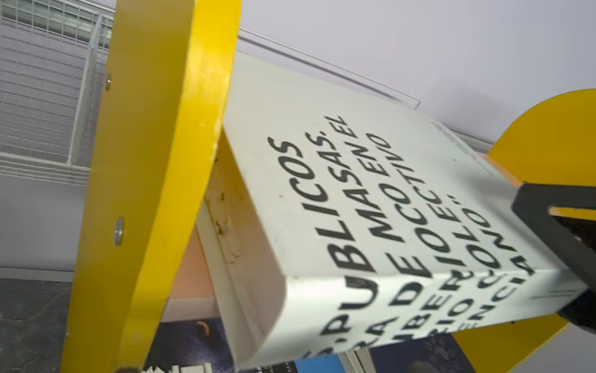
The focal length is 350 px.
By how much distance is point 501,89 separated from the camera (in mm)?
617

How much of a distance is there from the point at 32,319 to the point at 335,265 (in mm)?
546

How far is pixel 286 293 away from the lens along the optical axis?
0.094m

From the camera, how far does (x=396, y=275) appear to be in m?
0.115

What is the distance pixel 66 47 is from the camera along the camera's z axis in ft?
1.219

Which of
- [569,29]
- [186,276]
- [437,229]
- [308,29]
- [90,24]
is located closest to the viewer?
[186,276]

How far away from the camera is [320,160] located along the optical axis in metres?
0.154

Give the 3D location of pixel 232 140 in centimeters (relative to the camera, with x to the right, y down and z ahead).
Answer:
(-2.5, -1.6, 13.4)

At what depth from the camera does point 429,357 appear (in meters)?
0.495

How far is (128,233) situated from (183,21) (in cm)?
7.4

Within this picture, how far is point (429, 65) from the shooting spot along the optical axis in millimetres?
543

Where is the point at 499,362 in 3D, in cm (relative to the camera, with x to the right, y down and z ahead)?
(26.3, 21.7, 49.7)

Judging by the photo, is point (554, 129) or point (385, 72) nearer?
point (554, 129)

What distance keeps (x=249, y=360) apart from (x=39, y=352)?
0.494 metres

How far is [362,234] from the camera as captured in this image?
0.408 ft

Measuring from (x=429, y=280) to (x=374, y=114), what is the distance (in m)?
0.136

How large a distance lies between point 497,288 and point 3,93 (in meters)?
0.496

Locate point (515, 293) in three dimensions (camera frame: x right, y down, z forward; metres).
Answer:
(0.095, 0.044, 0.167)

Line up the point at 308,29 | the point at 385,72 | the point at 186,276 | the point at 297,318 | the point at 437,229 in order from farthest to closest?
the point at 385,72 > the point at 308,29 > the point at 437,229 > the point at 186,276 > the point at 297,318

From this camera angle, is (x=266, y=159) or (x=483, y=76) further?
(x=483, y=76)

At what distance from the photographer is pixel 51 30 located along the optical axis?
35.0cm

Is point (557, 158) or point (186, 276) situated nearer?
point (186, 276)

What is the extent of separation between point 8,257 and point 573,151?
78.0cm
